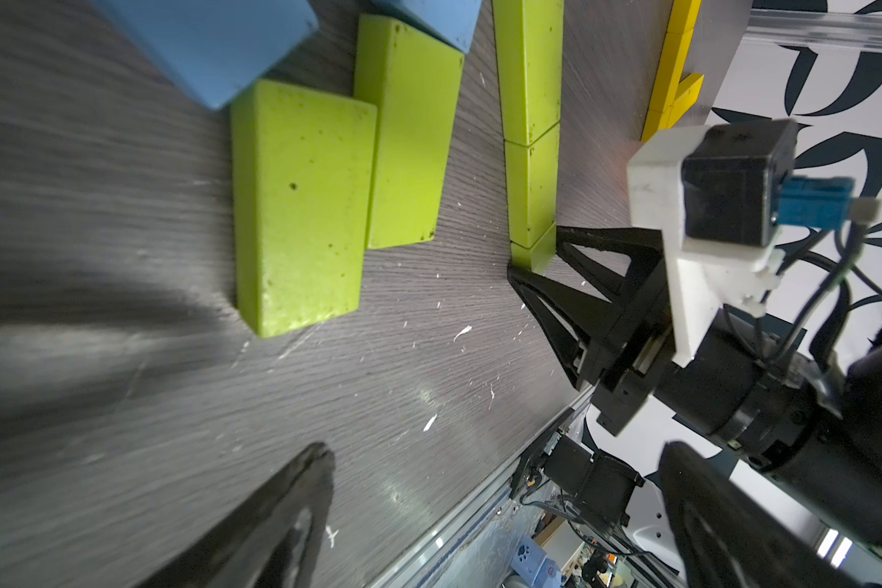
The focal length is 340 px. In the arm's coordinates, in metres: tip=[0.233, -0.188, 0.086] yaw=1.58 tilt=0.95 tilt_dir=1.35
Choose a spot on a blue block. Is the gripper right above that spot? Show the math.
Blue block: at (214, 27)
Where the gripper would land: (337, 340)
Error right in the image ≈ -0.006 m
Error up in the image ≈ 0.093 m
Image right, in the arm's axes = (cos(yaw), sin(yaw)) = (cos(1.58), sin(1.58)) = (-0.009, 1.000)
Image up, in the arm's axes = (-sin(yaw), cos(yaw)) = (-1.000, -0.009)
Move = error right × image right + error up × image up = -0.006 × (-0.009, 1.000) + 0.093 × (-1.000, -0.009) = (-0.093, -0.007) m
Target = tip + move = (0.233, -0.188) + (-0.093, -0.007) = (0.140, -0.195) m
Distance to move = √((-0.093)² + (-0.007)²) = 0.093 m
Lined up (within 0.02 m)? 0.093 ≥ 0.02, so no
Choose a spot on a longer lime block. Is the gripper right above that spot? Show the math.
Longer lime block: at (303, 133)
Where the gripper would land: (337, 340)
Error right in the image ≈ 0.004 m
Error up in the image ≈ 0.073 m
Image right, in the arm's axes = (cos(yaw), sin(yaw)) = (cos(1.58), sin(1.58)) = (-0.009, 1.000)
Image up, in the arm's axes = (-sin(yaw), cos(yaw)) = (-1.000, -0.009)
Move = error right × image right + error up × image up = 0.004 × (-0.009, 1.000) + 0.073 × (-1.000, -0.009) = (-0.073, 0.003) m
Target = tip + move = (0.233, -0.188) + (-0.073, 0.003) = (0.160, -0.185) m
Distance to move = √((-0.073)² + 0.003²) = 0.073 m
Lined up (within 0.02 m)? 0.073 ≥ 0.02, so no
